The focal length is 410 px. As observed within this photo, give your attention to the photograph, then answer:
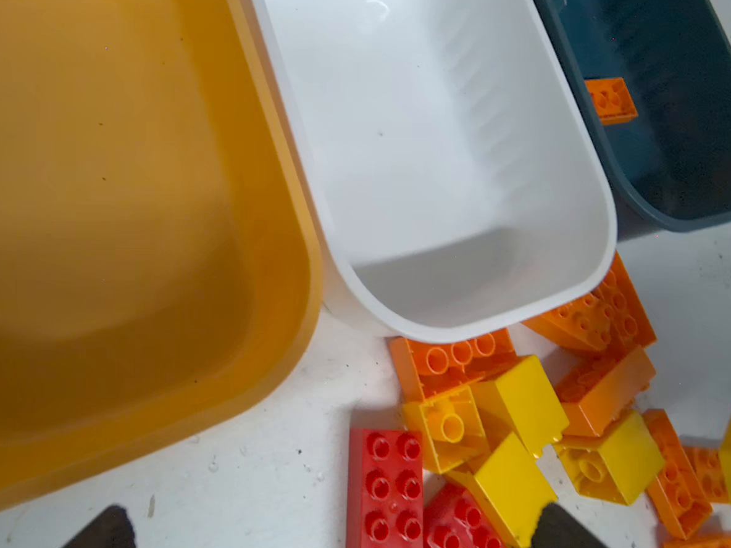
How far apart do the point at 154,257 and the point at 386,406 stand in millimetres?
137

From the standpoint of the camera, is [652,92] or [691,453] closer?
[691,453]

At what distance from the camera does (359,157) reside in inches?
9.90

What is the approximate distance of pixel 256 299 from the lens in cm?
20.0

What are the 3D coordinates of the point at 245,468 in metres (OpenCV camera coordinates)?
(-0.056, 0.085, 0.186)

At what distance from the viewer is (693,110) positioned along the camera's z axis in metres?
0.34

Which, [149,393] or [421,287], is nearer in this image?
[149,393]

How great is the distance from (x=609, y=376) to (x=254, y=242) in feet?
0.68

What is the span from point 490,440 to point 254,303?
13.6cm

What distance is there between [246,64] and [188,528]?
18.5 centimetres

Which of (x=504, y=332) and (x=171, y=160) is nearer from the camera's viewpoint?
(x=171, y=160)

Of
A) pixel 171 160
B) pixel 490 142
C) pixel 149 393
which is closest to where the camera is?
pixel 149 393

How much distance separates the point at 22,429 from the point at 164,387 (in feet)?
0.18

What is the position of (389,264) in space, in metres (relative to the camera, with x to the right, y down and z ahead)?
(0.013, -0.005, 0.241)

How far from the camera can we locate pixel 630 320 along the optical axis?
294mm

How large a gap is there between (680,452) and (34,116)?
0.40 meters

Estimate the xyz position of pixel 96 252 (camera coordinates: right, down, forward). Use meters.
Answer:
(-0.124, -0.009, 0.181)

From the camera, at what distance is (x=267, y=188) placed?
176 millimetres

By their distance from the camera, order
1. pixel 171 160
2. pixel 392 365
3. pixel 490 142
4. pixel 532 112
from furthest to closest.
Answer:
pixel 490 142 → pixel 532 112 → pixel 392 365 → pixel 171 160

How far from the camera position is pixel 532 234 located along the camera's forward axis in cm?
26.1

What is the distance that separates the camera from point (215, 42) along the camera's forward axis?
0.19m

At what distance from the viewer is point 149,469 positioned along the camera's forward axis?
0.17m

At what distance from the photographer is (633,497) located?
0.752 feet
